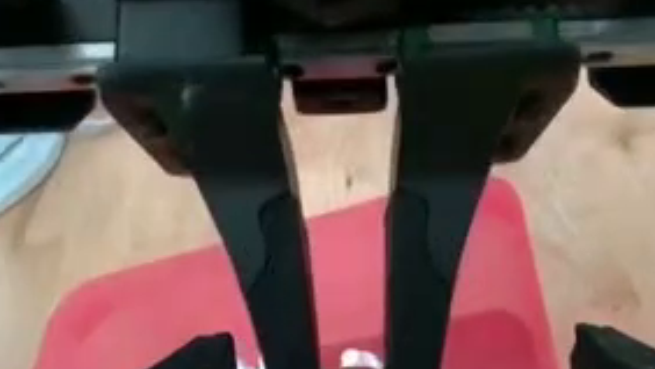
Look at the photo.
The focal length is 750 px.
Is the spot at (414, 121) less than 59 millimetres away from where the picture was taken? no
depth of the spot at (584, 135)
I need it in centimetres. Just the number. 33.8
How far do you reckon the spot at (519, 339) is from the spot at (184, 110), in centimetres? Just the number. 19.2
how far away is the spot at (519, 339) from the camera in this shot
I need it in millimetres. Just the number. 279
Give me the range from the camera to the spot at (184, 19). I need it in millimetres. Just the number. 133
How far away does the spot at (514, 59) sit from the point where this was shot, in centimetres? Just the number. 12.3
